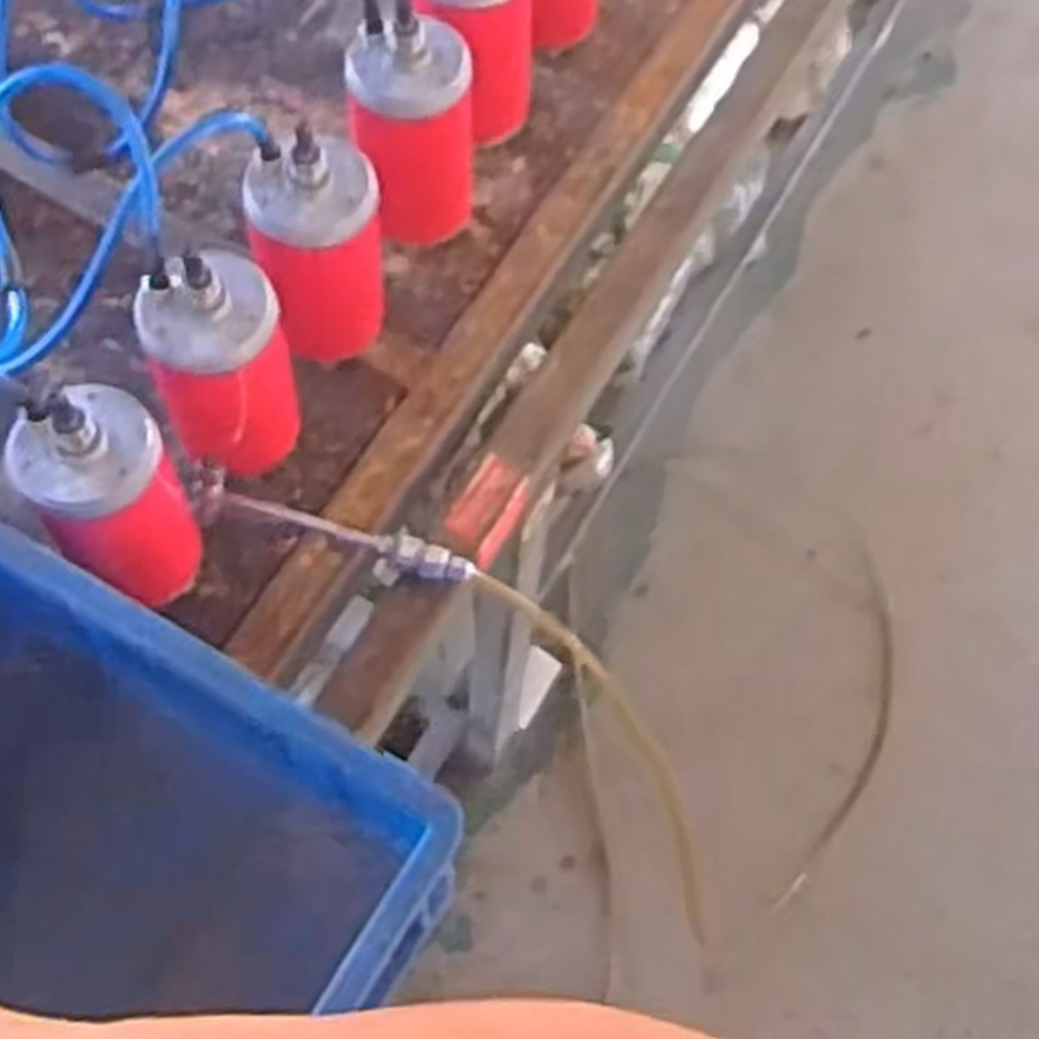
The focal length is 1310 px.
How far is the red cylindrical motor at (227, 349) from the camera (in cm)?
75.7
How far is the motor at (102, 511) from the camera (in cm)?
72.5
